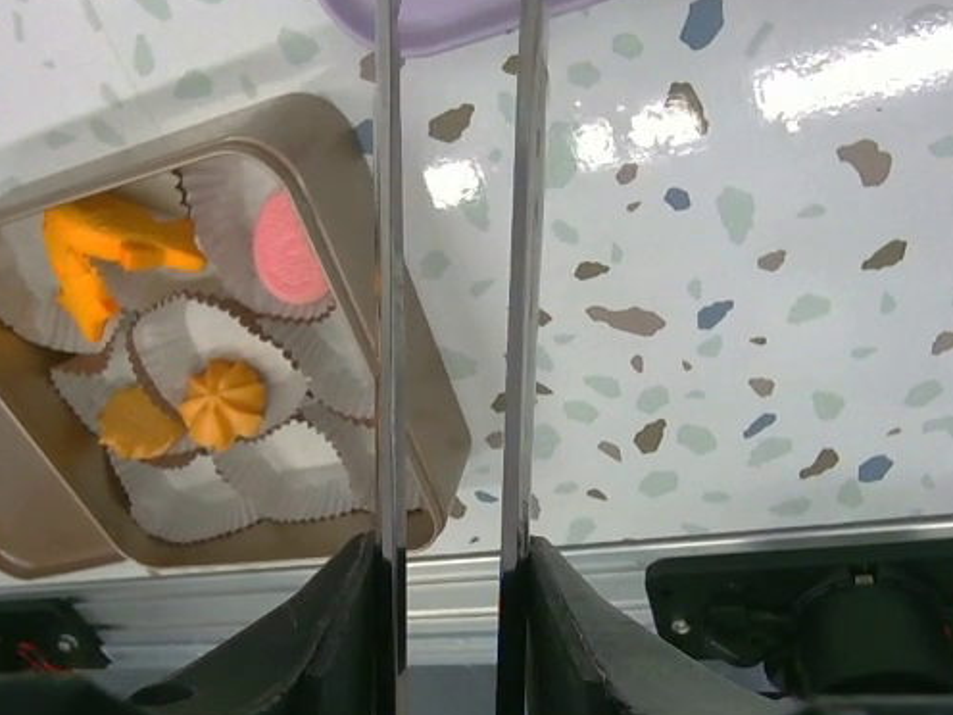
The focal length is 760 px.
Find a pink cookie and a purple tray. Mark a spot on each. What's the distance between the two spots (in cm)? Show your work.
Pink cookie: pixel (293, 275), depth ≈ 30.2 cm
Purple tray: pixel (440, 18), depth ≈ 24.9 cm
Gap in the image plane ≈ 9.5 cm
Depth gap = 30.2 - 24.9 = 5.3 cm
Total distance = sqrt(gap in the image plane^2 + depth gap^2) = sqrt(9.5^2 + 5.3^2) = 10.9 cm
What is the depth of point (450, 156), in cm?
28.1
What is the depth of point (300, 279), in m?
0.300
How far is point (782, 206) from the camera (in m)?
0.266
